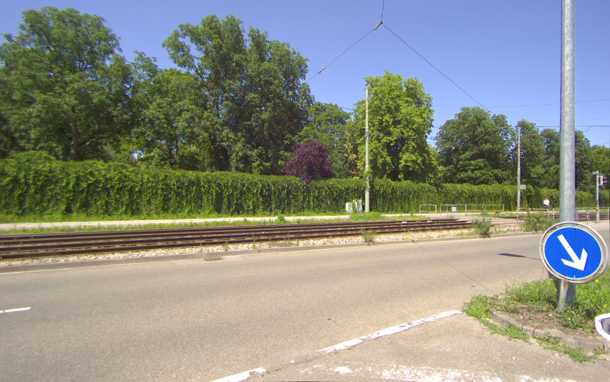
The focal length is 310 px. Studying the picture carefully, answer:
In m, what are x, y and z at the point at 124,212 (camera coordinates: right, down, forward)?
(-10.40, 1.07, 17.83)

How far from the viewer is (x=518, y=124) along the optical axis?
41.4 m

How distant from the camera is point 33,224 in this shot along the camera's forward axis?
44.2 feet

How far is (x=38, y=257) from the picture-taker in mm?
7596

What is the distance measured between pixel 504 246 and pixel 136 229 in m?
13.7

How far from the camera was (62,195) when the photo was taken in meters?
16.5

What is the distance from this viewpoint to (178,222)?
15.1m

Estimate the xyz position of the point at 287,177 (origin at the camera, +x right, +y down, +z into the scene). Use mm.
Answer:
(-1537, -1144, 23551)

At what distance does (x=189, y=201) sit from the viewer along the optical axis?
1982cm

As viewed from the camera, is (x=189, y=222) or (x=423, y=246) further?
(x=189, y=222)

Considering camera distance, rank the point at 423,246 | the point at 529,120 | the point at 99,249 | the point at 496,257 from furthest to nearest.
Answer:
the point at 529,120 > the point at 423,246 > the point at 99,249 > the point at 496,257

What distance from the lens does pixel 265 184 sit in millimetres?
22463

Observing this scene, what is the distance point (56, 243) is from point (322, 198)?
59.6 ft

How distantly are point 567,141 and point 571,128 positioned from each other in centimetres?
228

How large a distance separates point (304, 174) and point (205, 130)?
1100 centimetres

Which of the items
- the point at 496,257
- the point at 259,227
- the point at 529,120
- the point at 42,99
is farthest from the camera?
the point at 529,120

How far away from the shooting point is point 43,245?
911 centimetres

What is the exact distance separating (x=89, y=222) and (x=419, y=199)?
27202 mm

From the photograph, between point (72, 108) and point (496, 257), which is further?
point (72, 108)

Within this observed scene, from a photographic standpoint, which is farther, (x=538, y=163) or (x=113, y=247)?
(x=538, y=163)

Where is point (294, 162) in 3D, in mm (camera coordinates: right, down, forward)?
(-967, -2297, 24667)

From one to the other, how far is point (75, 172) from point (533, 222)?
77.8 ft

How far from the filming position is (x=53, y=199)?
53.3 feet
